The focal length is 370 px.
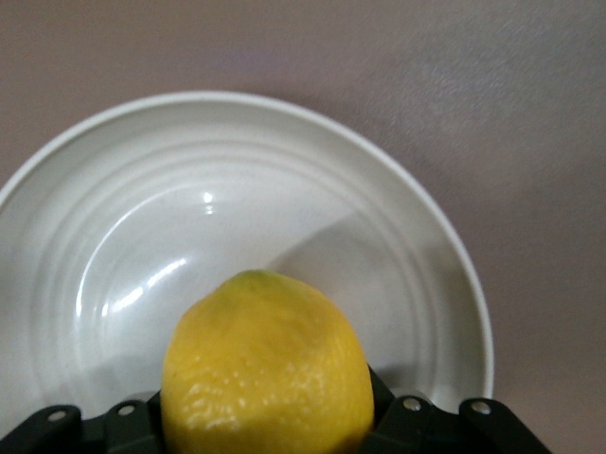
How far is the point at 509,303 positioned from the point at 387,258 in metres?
0.053

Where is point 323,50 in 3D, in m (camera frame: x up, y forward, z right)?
(0.067, 0.137, 0.007)

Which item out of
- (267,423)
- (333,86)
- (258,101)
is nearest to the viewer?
(267,423)

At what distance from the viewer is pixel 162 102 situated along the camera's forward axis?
11.9cm

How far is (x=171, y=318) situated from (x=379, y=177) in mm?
96

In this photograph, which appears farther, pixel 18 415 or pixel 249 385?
pixel 18 415

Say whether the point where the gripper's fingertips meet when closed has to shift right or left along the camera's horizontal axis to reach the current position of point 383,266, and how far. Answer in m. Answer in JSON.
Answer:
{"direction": "right", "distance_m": 0.041}

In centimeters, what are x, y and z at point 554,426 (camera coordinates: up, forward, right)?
(-8.1, 14.9, 10.2)

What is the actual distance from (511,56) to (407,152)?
0.051 m

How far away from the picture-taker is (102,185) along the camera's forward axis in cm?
13.5

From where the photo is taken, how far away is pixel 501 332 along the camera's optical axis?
0.477ft

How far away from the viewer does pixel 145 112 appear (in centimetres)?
12.1

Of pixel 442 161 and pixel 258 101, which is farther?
pixel 442 161

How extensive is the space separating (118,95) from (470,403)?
16.4cm

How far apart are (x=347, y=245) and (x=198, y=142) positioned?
0.066 meters

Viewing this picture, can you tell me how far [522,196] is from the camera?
0.139m

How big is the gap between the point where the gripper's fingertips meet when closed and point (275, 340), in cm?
7.3

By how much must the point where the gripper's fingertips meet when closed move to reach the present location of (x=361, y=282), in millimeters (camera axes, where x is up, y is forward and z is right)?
(39, -23, 32)

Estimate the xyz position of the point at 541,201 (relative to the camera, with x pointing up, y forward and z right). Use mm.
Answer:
(10, 138, 90)

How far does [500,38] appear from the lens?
13.2cm

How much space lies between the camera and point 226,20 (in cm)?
13.8

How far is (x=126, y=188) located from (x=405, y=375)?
129 mm

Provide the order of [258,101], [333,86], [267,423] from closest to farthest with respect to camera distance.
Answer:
[267,423] < [258,101] < [333,86]

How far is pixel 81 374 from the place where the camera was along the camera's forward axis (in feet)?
0.466

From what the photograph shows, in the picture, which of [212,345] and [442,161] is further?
[442,161]

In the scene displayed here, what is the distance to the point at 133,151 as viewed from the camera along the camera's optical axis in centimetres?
13.1
